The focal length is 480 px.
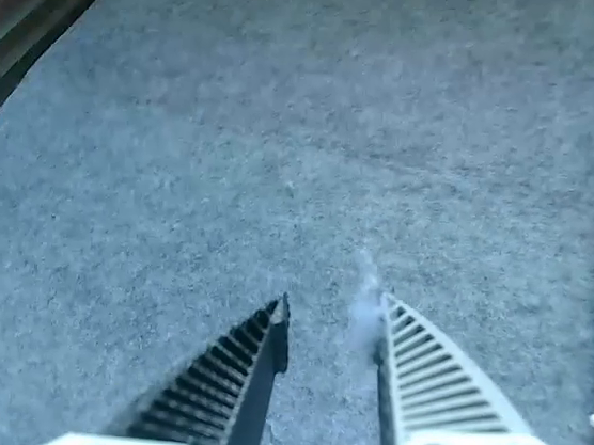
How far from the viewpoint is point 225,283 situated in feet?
0.883

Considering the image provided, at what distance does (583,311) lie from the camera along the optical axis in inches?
8.08

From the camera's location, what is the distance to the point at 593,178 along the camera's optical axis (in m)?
0.232

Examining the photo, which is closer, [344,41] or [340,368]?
[340,368]

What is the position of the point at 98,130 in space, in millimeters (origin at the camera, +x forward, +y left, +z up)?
(367, 148, 69)

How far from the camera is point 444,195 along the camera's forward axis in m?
0.252

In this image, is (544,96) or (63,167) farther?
(63,167)

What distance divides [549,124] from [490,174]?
0.042 metres

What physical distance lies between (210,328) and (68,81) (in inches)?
10.69

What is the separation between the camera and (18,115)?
410 millimetres

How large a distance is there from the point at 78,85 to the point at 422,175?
0.297 metres

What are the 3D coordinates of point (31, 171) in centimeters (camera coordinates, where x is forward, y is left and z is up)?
(36.9, 19.9, 3.8)

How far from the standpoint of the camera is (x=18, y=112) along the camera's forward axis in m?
0.412

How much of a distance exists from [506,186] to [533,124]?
0.134 feet

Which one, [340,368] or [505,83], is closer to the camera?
[340,368]

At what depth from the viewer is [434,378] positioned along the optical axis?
3.73 inches

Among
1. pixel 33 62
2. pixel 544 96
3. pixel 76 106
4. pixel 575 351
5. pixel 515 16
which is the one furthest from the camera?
pixel 33 62

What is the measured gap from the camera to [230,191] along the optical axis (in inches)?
11.79

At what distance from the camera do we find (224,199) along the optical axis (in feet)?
0.978

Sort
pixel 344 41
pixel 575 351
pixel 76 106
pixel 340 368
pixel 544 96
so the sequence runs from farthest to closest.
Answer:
pixel 76 106 > pixel 344 41 > pixel 544 96 > pixel 340 368 > pixel 575 351

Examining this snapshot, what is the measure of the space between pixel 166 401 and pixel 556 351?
0.575 ft

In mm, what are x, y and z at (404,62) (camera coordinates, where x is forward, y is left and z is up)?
(306, -68, 101)

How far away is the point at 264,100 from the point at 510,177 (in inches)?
6.53
